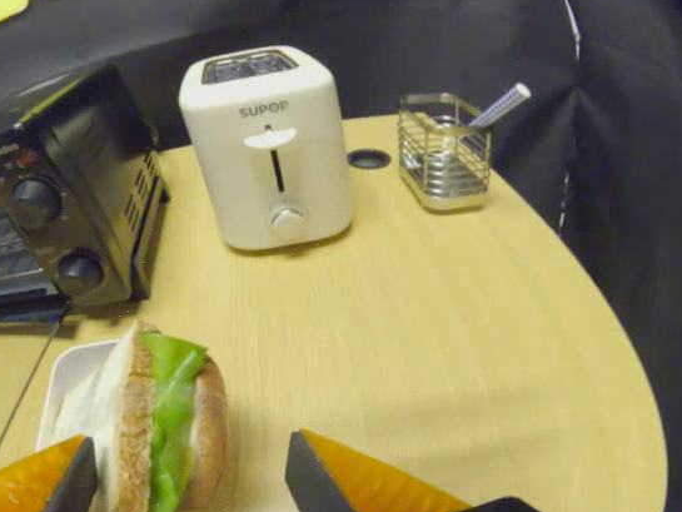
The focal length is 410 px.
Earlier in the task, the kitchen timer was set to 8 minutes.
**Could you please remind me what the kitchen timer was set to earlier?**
The kitchen timer was set to 8 minutes.

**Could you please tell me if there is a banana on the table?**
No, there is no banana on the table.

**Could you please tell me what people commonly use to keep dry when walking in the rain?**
An umbrella or raincoat

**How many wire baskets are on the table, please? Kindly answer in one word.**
One

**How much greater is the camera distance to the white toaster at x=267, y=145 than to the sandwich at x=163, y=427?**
The depth of the white toaster at x=267, y=145 exceeds that of the sandwich at x=163, y=427 by 134mm.

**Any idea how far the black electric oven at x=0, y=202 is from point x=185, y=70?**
Between the black electric oven at x=0, y=202 and point x=185, y=70, the distance is 428mm.

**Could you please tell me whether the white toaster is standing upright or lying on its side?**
The white toaster is standing upright.

